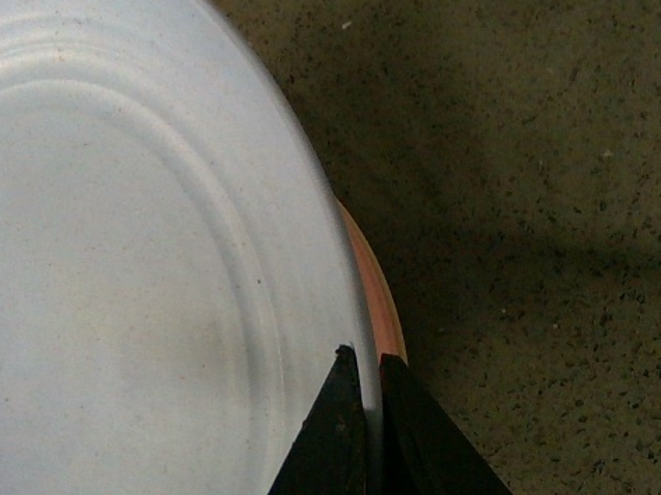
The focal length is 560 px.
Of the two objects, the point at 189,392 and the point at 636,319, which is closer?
the point at 189,392

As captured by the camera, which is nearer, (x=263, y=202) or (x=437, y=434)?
(x=437, y=434)

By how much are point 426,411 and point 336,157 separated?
0.507 feet

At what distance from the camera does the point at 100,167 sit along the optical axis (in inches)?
5.51

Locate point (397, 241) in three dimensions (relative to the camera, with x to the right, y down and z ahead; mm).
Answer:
(24, -2, 208)

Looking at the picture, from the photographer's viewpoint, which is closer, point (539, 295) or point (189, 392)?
point (189, 392)

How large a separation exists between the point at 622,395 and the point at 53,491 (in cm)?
16.3

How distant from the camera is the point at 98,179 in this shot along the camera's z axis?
140 millimetres

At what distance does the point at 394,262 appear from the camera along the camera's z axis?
20.7cm

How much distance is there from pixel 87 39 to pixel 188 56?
3.8cm

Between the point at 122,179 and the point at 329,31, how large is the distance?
0.136 metres

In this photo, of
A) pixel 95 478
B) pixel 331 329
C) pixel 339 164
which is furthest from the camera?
pixel 339 164

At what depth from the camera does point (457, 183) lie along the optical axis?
20.3cm

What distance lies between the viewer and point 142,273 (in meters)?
0.134

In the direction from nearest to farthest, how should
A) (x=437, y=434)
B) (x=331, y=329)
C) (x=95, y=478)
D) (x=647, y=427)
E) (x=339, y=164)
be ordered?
(x=437, y=434) < (x=331, y=329) < (x=95, y=478) < (x=647, y=427) < (x=339, y=164)

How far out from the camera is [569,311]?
0.589 feet

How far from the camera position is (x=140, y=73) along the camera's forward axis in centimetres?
13.3

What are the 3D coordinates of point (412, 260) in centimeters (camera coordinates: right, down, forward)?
(3.0, 0.5, 20.4)

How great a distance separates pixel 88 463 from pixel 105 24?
0.109 meters

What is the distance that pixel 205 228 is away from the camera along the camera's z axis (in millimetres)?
129

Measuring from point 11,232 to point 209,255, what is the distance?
0.210 feet

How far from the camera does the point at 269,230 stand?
119 mm

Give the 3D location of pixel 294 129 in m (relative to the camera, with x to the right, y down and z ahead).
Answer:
(-0.006, -0.021, 0.097)
